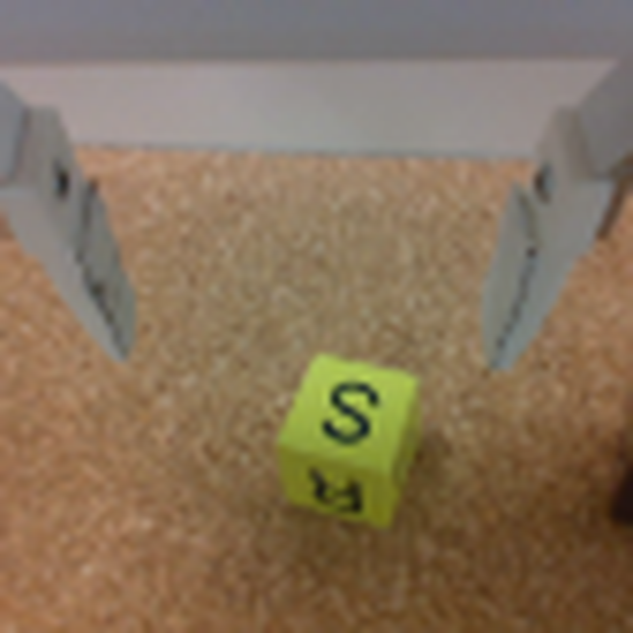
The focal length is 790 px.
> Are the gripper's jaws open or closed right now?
Open
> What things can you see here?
Two gripper fingers, a yellow lettered cube, a speckled brown surface, a pale strip
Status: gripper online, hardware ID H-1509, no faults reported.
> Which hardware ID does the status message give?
H-1509
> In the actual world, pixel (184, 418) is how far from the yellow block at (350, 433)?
approximately 7.2 cm
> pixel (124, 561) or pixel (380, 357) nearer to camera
pixel (124, 561)
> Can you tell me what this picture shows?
A yellow cube with black letters sits on a speckled brown surface, with a gray gripper finger on either side of the view.
